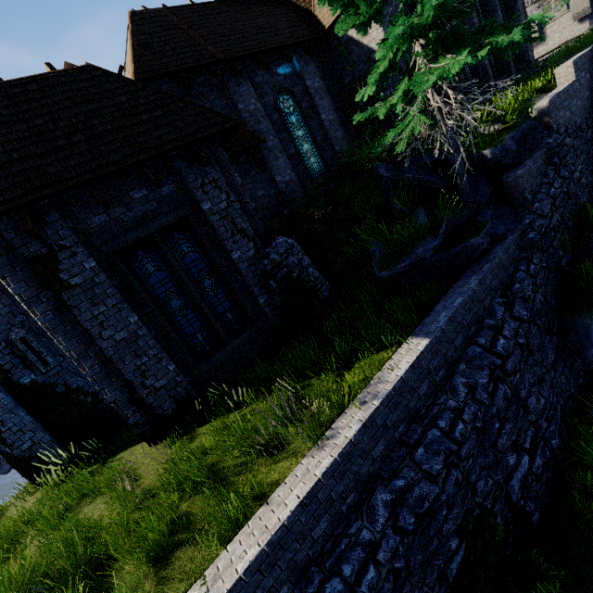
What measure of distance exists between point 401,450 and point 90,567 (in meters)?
5.58

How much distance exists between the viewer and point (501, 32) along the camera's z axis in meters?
5.81

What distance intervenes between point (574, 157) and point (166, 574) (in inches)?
591

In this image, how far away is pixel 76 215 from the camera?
6.56m

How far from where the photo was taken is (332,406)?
5625 millimetres

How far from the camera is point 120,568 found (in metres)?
4.66

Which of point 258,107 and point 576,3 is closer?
point 258,107

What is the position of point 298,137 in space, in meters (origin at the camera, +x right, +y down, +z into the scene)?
(0.10, -7.13, 13.31)

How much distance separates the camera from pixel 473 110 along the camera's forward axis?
10992 mm

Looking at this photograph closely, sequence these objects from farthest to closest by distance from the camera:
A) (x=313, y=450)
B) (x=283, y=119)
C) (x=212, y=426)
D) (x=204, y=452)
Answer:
(x=283, y=119) > (x=212, y=426) > (x=204, y=452) > (x=313, y=450)

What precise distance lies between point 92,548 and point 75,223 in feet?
20.7

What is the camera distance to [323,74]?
553 inches

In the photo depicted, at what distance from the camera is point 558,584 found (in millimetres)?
5168

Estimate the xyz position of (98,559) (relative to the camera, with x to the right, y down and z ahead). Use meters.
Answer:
(-3.32, 4.41, 4.98)

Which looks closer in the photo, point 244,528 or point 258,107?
point 244,528

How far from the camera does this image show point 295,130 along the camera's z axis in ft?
43.3

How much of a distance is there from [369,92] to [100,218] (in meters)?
8.16

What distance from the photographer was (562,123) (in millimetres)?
9820

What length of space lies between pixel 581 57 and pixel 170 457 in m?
18.4

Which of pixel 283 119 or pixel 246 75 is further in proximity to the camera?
pixel 283 119

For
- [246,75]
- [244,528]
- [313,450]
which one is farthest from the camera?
[246,75]

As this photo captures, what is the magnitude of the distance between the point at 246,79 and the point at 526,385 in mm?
13692

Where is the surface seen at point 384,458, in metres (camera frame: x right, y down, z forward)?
(1.53, 2.82, 5.18)
